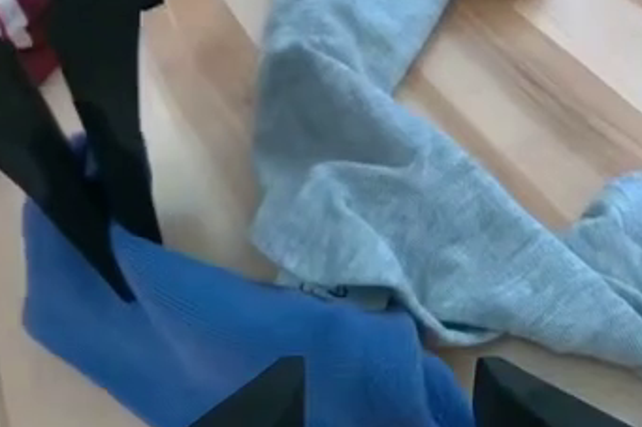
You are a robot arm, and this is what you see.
Query: what's the side-to-side gap from the fingers to the blue sock at (343, 416)
Result: Left by 9 mm.
Query: Estimate how much forward motion is left before the fingertips draw level with the blue sock at (343, 416).
(A) 54 mm
(B) 18 mm
(C) 31 mm
Result: B
Query: What's the forward offset of the grey sock at (486, 258) from the fingertips along the tool axis?
(A) 109 mm
(B) 15 mm
(C) 30 mm
(D) 57 mm
Result: D
